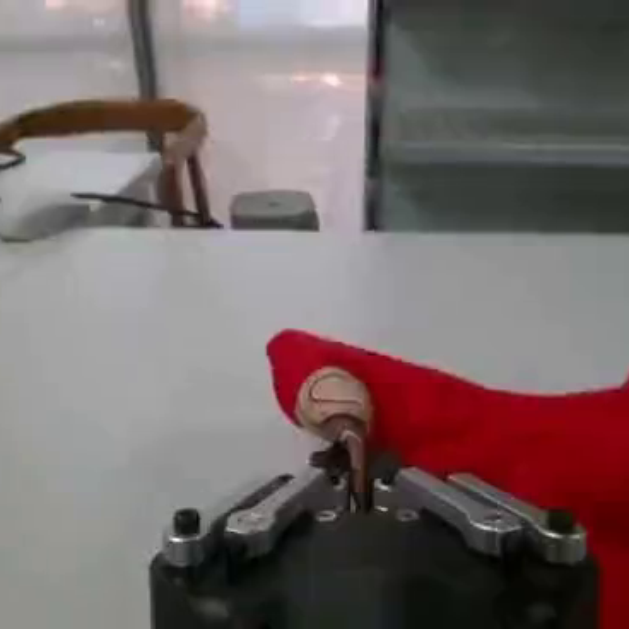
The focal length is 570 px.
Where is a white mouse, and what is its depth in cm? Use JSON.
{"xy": [33, 217], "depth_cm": 59.8}
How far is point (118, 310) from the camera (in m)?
0.458
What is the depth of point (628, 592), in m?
0.218
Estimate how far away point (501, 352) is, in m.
0.398
